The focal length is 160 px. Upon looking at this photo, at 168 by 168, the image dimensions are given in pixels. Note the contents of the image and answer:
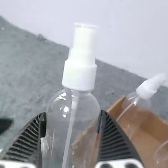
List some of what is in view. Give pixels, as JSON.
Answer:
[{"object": "cardboard box", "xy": [142, 122]}, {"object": "upright clear bottle", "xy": [69, 109]}]

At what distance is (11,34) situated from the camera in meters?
0.545

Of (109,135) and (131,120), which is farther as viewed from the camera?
(131,120)

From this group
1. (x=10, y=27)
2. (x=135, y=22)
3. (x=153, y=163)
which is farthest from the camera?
(x=10, y=27)

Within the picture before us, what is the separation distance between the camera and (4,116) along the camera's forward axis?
11.99 inches

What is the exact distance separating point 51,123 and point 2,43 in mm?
477

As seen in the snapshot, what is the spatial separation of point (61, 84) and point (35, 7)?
0.298m

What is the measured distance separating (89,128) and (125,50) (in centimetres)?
36.5

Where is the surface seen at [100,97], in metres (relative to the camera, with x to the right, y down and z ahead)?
(0.039, 0.032, 0.378)

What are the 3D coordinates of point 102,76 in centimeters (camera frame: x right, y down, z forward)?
(5.2, -2.0, 43.8)

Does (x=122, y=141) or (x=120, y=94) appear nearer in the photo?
(x=122, y=141)

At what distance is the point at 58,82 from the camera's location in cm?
39.6

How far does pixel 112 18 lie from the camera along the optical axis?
0.413m

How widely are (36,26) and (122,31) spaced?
0.307 metres

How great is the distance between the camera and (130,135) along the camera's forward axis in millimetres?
301

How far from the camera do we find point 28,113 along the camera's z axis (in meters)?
0.318

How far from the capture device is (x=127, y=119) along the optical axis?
29.1cm

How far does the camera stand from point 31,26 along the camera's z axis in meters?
0.563
